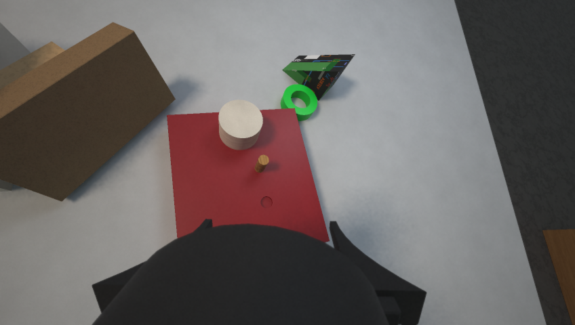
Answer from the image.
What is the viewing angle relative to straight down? 25°.
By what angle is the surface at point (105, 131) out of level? 72°.
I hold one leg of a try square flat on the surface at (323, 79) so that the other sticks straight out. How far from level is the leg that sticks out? 0°.
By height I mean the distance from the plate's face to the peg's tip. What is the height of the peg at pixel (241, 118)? 4 centimeters.
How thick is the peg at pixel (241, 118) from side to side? 5 centimeters.
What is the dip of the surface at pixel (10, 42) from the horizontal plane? 90°.
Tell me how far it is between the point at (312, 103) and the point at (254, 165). 15 centimeters.
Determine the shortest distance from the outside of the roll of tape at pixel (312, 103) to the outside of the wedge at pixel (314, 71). 1 centimeter.
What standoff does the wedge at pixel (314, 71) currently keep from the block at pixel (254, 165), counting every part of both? 7 centimeters.
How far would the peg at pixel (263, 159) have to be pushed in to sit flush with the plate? 3 centimeters.
